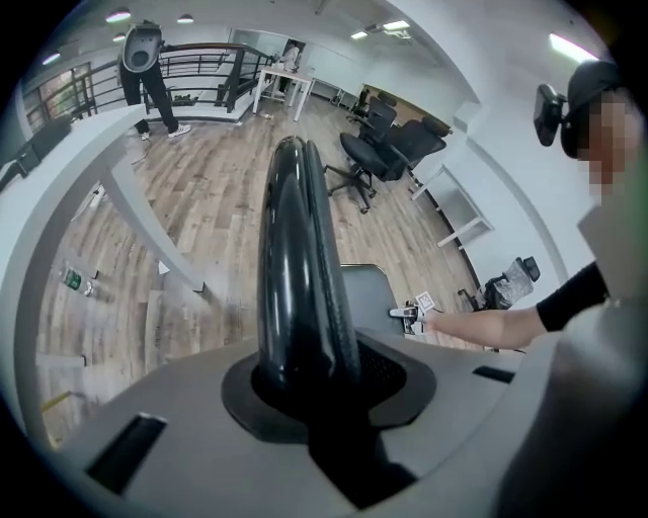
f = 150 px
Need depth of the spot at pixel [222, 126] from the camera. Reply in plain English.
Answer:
Somewhere near 132 cm.
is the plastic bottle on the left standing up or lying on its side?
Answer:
lying on its side
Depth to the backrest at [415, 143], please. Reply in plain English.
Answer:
I'd say 107 cm.
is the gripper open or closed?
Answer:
the black jaws look closed, pressed together with just a thin seam between them.
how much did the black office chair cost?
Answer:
can't tell from the photo
